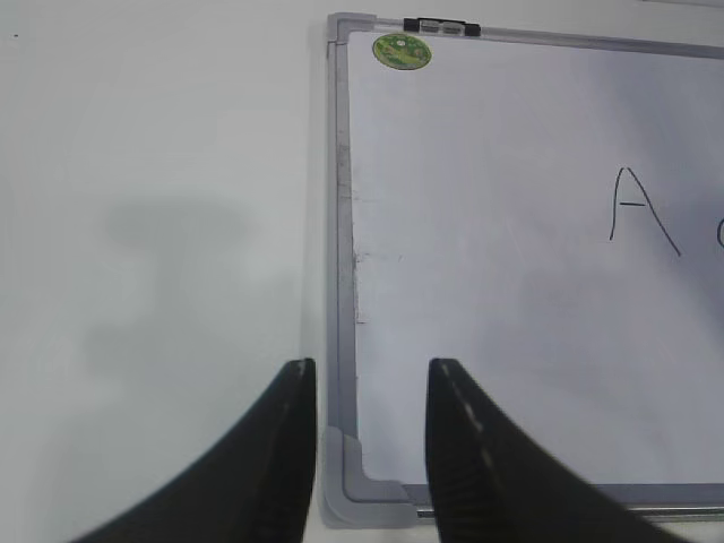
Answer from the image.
the spot at (40, 508) compared to the spot at (197, 93), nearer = the spot at (40, 508)
line length the round green sticker near (402, 49) to the spot at (258, 244) = 24cm
can see the small black-and-silver clip = yes
